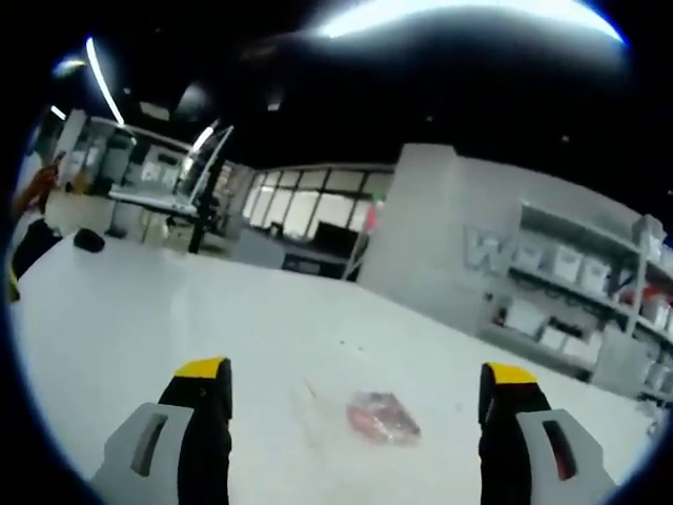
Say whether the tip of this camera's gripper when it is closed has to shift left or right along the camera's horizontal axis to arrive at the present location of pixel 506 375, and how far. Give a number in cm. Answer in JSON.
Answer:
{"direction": "right", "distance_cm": 6.7}

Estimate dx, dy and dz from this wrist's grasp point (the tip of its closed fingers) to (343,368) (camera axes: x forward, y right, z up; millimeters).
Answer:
(177, -22, -102)

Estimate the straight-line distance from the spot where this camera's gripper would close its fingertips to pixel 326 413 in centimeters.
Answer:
13.1

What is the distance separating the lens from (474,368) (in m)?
0.44

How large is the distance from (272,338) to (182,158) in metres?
6.55

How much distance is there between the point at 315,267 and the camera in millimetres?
2494

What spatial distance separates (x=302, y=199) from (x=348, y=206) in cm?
129.4

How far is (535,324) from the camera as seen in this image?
58.47 inches

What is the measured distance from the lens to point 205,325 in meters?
0.26

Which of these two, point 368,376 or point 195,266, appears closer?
point 368,376

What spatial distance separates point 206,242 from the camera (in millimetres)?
3522

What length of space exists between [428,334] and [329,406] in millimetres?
511

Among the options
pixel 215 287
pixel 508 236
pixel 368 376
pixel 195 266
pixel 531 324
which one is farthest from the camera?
pixel 508 236

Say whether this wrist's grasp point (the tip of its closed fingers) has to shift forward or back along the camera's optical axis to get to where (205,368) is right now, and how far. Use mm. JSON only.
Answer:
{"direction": "back", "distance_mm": 49}

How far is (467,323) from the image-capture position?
219.9 centimetres

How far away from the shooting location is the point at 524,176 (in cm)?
196.0

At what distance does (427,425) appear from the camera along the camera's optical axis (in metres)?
0.21

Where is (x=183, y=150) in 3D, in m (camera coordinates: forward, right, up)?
(4.175, -4.474, 2.980)

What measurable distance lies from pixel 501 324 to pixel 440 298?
805 millimetres

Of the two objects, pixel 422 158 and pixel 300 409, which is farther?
pixel 422 158

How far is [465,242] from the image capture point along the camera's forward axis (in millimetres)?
2338

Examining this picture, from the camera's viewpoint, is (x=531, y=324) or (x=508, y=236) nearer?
(x=531, y=324)

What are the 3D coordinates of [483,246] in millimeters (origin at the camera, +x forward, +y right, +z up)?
(2220, 1501, 176)

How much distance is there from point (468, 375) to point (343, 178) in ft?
14.37

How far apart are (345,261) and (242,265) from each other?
217.4 cm

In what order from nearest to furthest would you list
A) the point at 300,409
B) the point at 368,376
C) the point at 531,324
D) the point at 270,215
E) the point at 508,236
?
the point at 300,409 < the point at 368,376 < the point at 531,324 < the point at 508,236 < the point at 270,215

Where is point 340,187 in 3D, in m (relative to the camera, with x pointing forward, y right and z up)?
(4.306, -0.209, 1.489)
